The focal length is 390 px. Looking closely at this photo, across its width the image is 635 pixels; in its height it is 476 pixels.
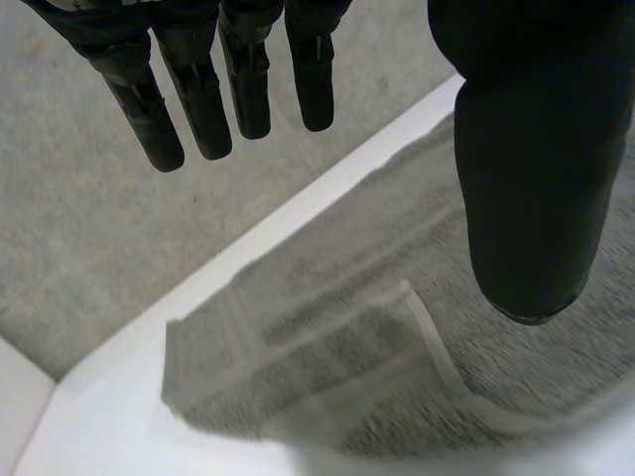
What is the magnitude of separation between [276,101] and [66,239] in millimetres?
411

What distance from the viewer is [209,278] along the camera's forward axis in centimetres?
60.2

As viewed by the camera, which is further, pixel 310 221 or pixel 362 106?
pixel 362 106

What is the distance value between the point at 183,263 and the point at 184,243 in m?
0.035

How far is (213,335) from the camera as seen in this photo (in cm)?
41.9

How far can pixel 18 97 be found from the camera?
1.816 ft

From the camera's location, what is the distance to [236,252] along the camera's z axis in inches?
25.19

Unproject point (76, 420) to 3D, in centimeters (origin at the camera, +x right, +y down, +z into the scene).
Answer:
(-27.9, 20.8, 44.6)

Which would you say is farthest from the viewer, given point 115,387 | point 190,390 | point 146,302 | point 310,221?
point 146,302

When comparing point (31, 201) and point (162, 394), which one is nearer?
point (162, 394)

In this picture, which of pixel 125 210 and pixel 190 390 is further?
pixel 125 210

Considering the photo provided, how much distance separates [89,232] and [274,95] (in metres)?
0.382

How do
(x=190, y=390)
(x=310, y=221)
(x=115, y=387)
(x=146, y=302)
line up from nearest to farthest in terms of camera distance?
(x=190, y=390) → (x=115, y=387) → (x=310, y=221) → (x=146, y=302)

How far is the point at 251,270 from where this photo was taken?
1.712 feet

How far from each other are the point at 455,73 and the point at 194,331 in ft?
2.377

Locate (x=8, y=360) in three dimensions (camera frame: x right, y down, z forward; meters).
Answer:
(-0.452, 0.174, 0.563)

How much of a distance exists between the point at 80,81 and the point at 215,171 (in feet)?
0.766

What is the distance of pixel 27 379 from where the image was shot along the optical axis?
0.568 m

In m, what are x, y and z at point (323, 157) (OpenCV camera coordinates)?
(0.010, -0.159, 0.738)

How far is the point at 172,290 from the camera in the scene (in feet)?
2.219

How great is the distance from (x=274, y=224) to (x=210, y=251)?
13.5 centimetres

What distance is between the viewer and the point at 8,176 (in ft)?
1.855

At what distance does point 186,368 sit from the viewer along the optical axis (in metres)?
0.394
